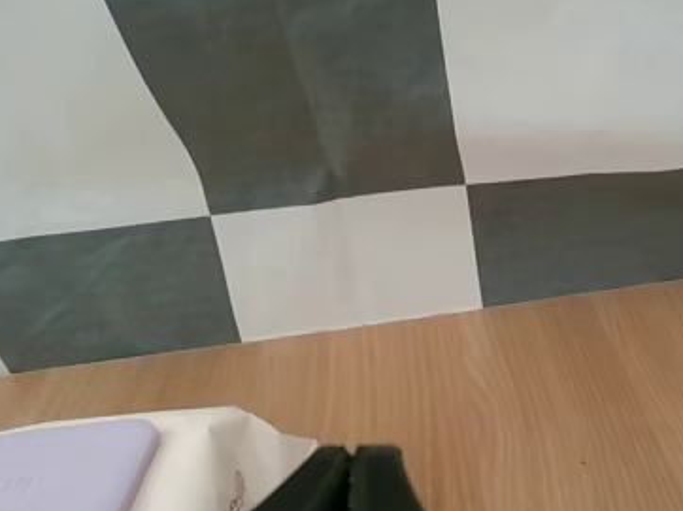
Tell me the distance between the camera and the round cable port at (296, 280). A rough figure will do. This photo doesn't show any round cable port.
Please tell me the depth of pixel (261, 32) as seen from the camera. A rough figure will do. 37 centimetres.
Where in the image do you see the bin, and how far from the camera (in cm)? I can't find the bin in this picture.
Locate the pack and estimate the distance from the camera (cm). (214, 474), 26 centimetres
